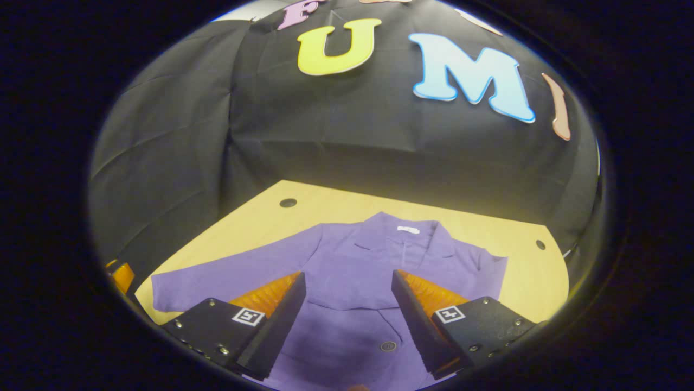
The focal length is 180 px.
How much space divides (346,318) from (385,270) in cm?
12.2

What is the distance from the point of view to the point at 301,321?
19.2 cm

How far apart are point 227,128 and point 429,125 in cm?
95.2

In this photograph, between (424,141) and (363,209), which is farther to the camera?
(363,209)

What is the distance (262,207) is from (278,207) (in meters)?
0.052

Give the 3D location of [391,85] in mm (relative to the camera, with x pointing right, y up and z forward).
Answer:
(113, 339, 355)

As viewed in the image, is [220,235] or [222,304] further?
[220,235]

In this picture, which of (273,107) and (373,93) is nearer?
(373,93)

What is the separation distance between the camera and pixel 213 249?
0.995 feet

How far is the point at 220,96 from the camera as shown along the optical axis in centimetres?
59.1

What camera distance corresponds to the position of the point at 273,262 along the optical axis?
0.291 metres

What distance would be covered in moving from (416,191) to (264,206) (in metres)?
0.454

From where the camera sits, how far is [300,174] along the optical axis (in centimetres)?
61.5

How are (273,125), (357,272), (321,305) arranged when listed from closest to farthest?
(321,305) → (357,272) → (273,125)

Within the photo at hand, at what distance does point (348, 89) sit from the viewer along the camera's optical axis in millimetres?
401

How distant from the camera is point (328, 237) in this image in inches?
14.34

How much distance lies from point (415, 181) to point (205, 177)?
100.3 centimetres

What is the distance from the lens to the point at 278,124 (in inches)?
21.59

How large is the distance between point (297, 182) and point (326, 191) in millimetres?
143

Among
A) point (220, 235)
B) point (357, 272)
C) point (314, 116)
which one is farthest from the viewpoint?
point (314, 116)

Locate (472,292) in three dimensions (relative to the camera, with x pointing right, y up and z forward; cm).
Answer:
(21.3, -17.9, 19.9)

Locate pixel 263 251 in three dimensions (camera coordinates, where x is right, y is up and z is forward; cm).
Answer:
(-17.2, -12.0, 31.3)

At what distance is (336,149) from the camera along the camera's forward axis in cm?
50.9
